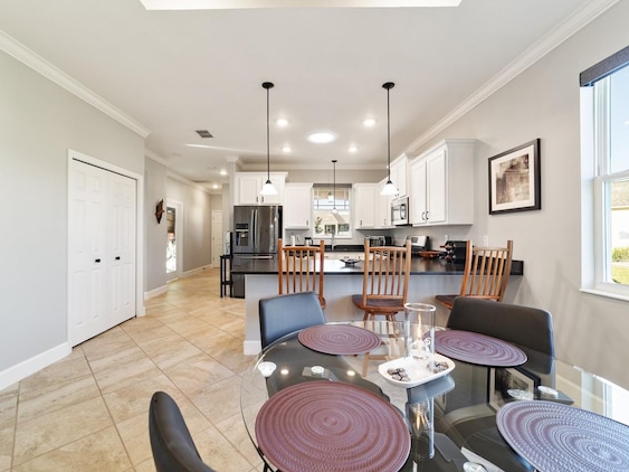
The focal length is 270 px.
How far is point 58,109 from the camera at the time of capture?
251cm

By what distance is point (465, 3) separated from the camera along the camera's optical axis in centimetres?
184

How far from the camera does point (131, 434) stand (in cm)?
158

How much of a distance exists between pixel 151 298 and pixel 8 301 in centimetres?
289

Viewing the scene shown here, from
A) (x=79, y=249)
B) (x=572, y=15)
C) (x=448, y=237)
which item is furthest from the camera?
(x=448, y=237)

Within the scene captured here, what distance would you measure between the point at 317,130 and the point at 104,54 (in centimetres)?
251

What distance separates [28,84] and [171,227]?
15.5 ft

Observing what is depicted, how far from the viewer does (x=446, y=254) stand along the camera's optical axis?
3.46 metres

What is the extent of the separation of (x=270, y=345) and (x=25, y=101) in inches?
118

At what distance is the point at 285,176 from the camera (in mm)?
5194

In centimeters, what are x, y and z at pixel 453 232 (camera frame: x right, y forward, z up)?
(177, 356, 5)

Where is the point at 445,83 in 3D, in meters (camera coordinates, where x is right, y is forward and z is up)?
(1.31, 2.79, 1.55)

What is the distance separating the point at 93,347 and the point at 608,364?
433 cm

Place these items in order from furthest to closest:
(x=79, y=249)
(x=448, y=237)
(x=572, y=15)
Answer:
(x=448, y=237) > (x=79, y=249) > (x=572, y=15)

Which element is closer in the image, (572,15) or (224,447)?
(224,447)

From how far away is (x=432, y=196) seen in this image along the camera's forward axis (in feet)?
11.1

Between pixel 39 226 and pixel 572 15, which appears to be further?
pixel 39 226

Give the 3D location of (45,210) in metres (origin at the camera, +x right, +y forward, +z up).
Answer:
(-2.50, 2.37, 0.23)

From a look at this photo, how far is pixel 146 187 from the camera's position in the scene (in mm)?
4714

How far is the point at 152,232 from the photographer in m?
4.91

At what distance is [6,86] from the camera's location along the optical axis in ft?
6.71

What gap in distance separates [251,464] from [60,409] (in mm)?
1455
